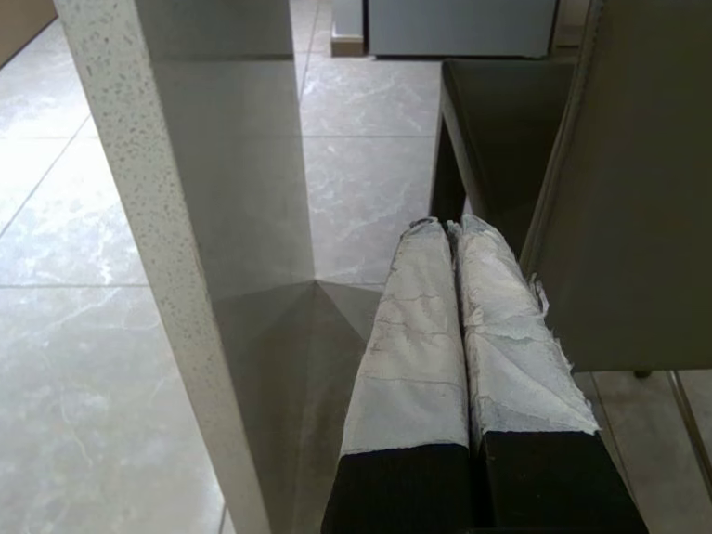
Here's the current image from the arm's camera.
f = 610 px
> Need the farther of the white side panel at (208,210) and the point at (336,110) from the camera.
point at (336,110)
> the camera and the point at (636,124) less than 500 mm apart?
Yes
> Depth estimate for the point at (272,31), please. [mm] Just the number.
712
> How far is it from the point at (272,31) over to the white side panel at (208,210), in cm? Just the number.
36.7
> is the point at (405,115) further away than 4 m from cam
No
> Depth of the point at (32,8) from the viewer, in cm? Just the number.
218.7
